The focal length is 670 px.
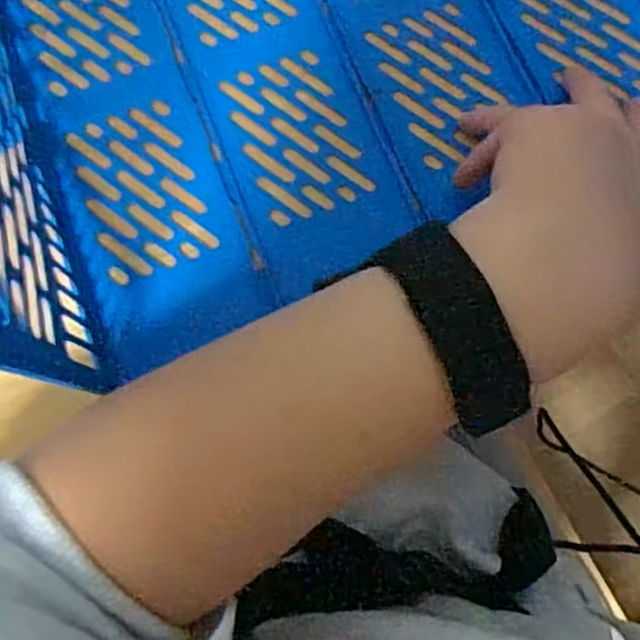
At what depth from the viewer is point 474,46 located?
33.5 centimetres

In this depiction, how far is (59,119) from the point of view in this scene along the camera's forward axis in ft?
1.041

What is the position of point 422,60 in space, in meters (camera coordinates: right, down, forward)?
(0.052, -0.133, 0.332)

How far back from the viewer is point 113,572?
7.38 inches

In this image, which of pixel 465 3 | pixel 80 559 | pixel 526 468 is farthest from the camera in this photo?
pixel 526 468

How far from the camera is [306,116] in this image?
324 mm

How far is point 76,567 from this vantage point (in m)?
0.185

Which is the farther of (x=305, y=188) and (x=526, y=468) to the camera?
(x=526, y=468)

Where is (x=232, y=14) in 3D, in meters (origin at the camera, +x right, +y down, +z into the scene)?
(-0.045, -0.159, 0.332)

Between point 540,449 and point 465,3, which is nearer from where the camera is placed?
point 465,3

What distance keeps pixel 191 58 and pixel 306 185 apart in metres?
0.090

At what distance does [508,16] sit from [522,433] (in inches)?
15.38

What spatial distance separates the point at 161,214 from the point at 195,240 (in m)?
0.021

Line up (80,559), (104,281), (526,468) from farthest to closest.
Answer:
(526,468) → (104,281) → (80,559)

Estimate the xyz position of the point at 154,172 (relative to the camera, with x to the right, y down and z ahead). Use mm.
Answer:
(-81, -72, 317)

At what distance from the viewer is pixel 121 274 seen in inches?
12.07

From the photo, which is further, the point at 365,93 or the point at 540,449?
the point at 540,449

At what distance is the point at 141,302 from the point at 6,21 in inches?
6.59

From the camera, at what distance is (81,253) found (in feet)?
1.007

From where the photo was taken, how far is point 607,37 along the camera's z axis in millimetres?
336

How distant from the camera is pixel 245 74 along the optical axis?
0.328m

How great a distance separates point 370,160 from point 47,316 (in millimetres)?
166
